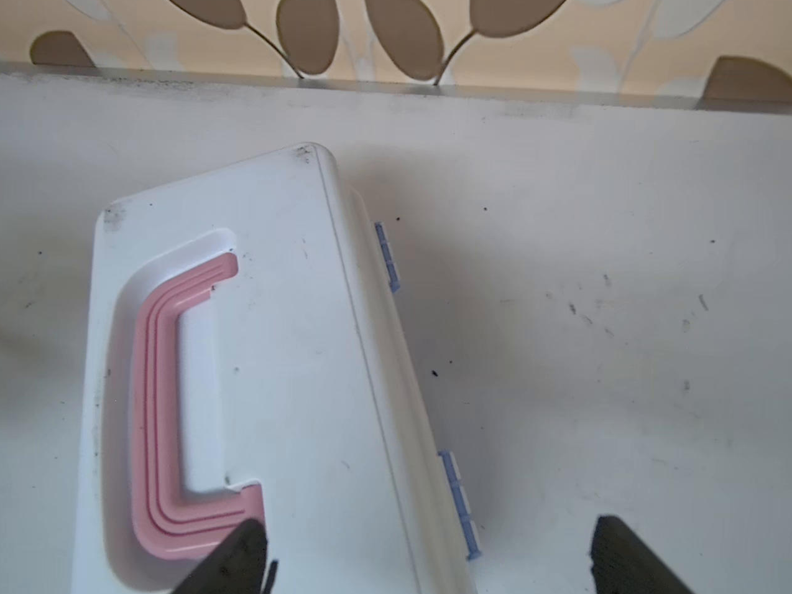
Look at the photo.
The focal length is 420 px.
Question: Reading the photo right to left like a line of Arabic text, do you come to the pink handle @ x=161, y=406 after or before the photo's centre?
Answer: After

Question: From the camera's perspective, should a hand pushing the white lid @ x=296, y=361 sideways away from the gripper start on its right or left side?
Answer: Right

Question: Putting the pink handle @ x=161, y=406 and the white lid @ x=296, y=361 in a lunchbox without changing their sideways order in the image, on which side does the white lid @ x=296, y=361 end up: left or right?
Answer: Right

